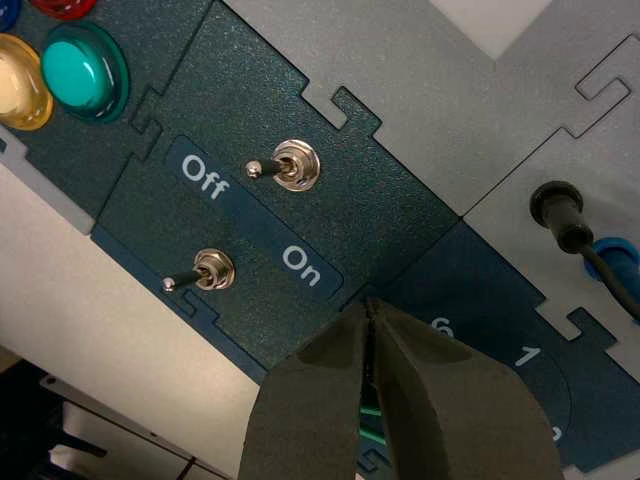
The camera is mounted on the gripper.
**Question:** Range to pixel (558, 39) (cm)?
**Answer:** About 10.4 cm.

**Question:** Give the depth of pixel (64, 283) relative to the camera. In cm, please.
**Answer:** Estimated at 32.3 cm.

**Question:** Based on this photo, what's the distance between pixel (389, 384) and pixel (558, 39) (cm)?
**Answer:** Approximately 9.9 cm.

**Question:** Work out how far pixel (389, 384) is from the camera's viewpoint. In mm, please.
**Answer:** It's about 111 mm away.

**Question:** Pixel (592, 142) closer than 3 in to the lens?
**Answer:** nope

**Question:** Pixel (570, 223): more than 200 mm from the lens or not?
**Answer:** nope

